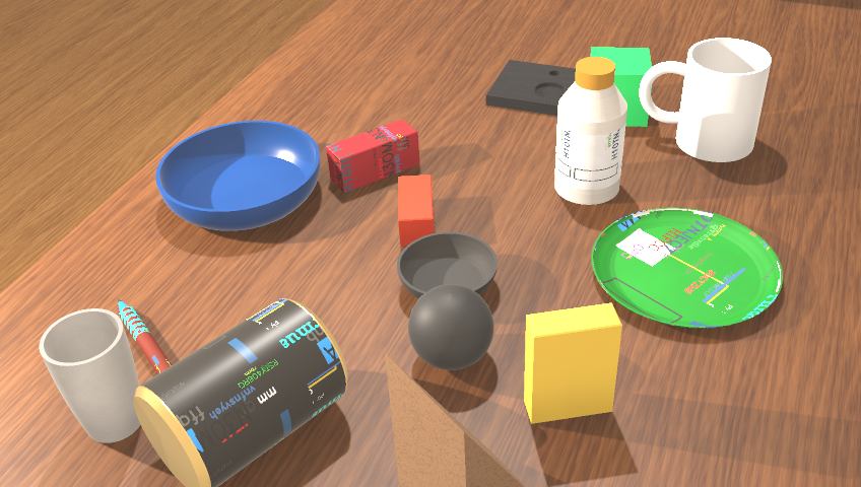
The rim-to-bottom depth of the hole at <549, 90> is 0.4 cm.
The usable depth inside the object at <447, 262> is 1.7 cm.
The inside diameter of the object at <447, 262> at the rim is 6.9 cm.
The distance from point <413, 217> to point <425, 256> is 3.3 cm.
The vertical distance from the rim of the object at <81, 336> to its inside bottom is 7.3 cm.
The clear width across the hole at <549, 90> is 3.0 cm.
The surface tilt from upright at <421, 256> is 33°.
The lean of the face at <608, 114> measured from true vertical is 32°.
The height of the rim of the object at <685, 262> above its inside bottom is 0.8 cm.
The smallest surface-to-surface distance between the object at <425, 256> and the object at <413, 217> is 1.3 cm.
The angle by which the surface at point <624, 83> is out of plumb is 0°.
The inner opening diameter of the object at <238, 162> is 13.0 cm.
